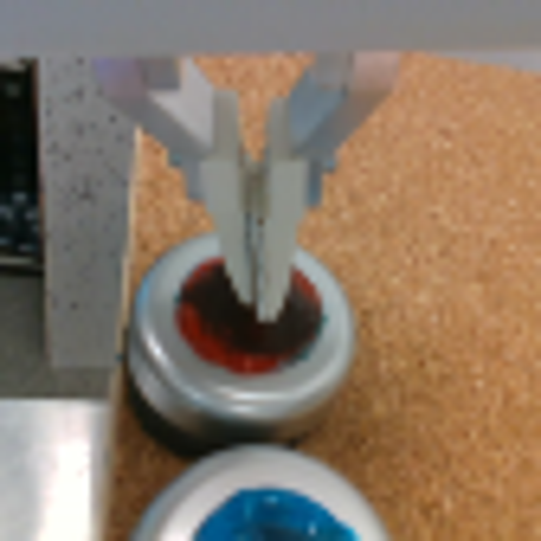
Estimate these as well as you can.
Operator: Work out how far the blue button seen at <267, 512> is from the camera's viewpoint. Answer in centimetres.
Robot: Approximately 15.9 centimetres
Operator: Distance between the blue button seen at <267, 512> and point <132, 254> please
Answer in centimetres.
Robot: Approximately 12.7 centimetres
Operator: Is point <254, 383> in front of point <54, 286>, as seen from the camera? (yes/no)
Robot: Yes
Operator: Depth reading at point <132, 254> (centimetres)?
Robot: Approximately 25.5 centimetres
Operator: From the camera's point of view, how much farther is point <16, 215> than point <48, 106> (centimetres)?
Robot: Approximately 37.8 centimetres
